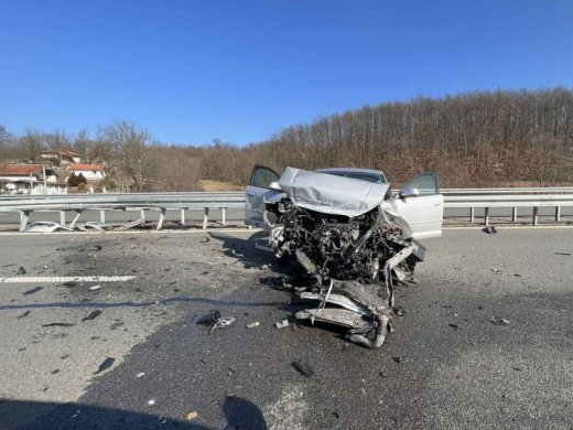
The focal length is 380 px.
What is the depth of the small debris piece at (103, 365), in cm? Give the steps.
Endpoints: (95, 375), (113, 357)
True span ≈ 20.7 cm
Span in the image = sqrt((113 - 95)^2 + (375 - 357)^2) = 25 px
Distance from the camera = focal length * true span / span in the image = 380 * 20.7 / 25 = 314.6 cm
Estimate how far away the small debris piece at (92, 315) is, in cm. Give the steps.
Endpoints: (81, 321), (100, 309)
True span ≈ 24.7 cm
Span in the image = sqrt((100 - 81)^2 + (321 - 309)^2) = 22 px
Distance from the camera = focal length * true span / span in the image = 380 * 24.7 / 22 = 426.6 cm
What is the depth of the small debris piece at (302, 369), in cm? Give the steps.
Endpoints: (294, 360), (313, 376)
True span ≈ 19.6 cm
Span in the image = sqrt((313 - 294)^2 + (376 - 360)^2) = 25 px
Distance from the camera = focal length * true span / span in the image = 380 * 19.6 / 25 = 297.9 cm
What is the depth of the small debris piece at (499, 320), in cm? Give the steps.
Endpoints: (491, 318), (510, 324)
True span ≈ 20.9 cm
Span in the image = sqrt((510 - 491)^2 + (324 - 318)^2) = 20 px
Distance from the camera = focal length * true span / span in the image = 380 * 20.9 / 20 = 397.1 cm
